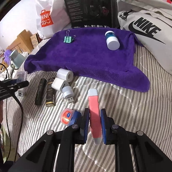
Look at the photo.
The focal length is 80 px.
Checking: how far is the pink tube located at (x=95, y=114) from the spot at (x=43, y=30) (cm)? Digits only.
49.3

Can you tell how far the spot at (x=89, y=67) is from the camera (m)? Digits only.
0.158

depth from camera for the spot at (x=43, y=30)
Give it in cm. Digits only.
33.5

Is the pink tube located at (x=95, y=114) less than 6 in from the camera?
Yes.

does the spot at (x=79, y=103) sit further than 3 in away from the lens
Yes.

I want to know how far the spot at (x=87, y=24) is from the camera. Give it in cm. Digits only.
31.3

